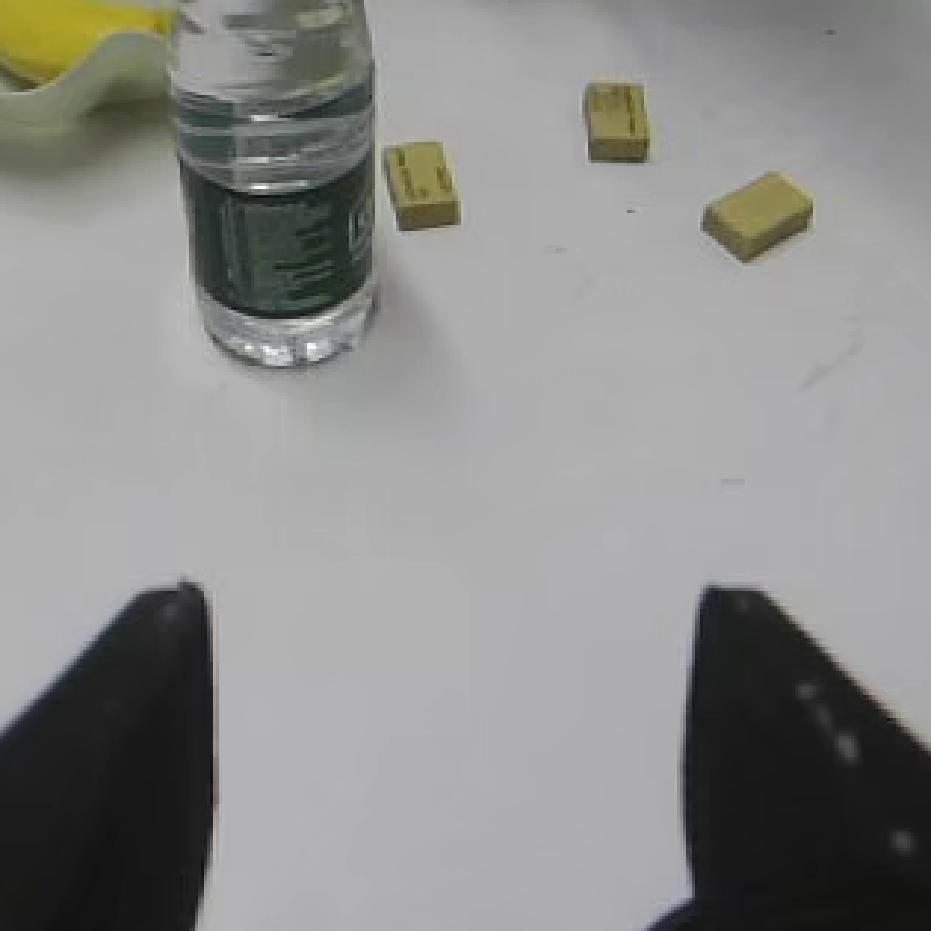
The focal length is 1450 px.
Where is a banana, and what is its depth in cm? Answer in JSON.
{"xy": [36, 28], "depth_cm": 52.2}
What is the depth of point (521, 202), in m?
0.511
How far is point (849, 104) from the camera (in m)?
0.550
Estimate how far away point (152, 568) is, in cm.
40.6
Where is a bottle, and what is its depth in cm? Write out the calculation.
Position in the image: (273, 57)
Endpoints: (172, 87), (370, 87)
Span in the image = 370 - 172 = 198 px
Actual span ≈ 5.2 cm
Depth = focal length · actual span / span in the image = 1450 · 5.2 / 198 = 38.1 cm
